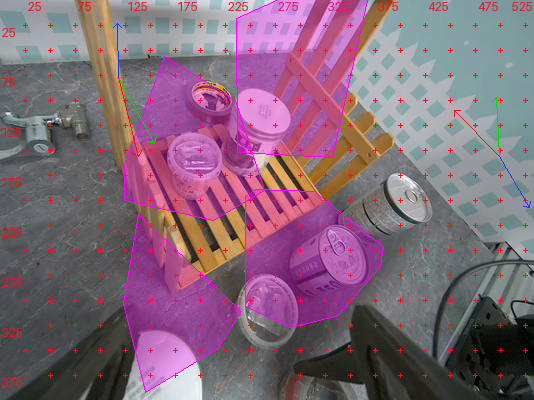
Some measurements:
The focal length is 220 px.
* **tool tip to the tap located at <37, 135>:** 35.4 cm
